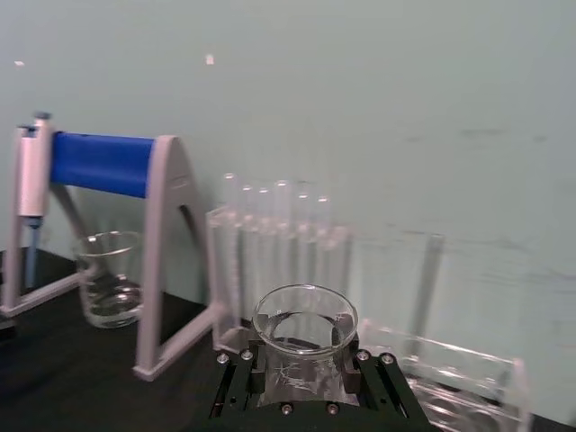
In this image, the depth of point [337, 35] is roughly 35 centimeters.
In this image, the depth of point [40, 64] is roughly 59 centimeters.
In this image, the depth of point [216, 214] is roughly 41 centimeters.
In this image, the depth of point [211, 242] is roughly 41 centimeters.
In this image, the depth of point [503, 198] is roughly 33 centimeters.
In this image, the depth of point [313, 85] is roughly 38 centimeters.
